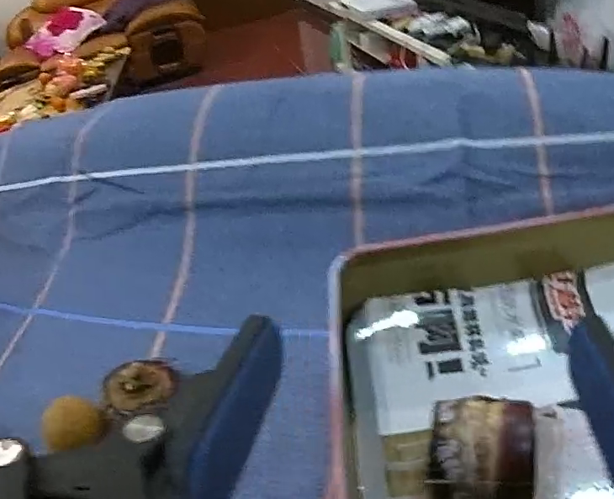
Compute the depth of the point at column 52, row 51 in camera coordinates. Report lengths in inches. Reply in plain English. Along the camera's viewing axis, the point at column 52, row 51 is 110.6 inches out.
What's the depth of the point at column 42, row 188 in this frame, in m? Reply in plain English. From the viewpoint of this photo, the point at column 42, row 188 is 0.310 metres away.
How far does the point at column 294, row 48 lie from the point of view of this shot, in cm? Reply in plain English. The point at column 294, row 48 is at a depth of 323.6 centimetres.
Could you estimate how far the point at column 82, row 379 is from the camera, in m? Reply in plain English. From where the picture was taken, the point at column 82, row 379 is about 0.219 metres away.
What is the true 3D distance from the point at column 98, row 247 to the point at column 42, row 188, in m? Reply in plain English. The actual distance between the point at column 98, row 247 and the point at column 42, row 188 is close to 0.074 metres.
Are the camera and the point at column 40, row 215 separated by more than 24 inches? No.
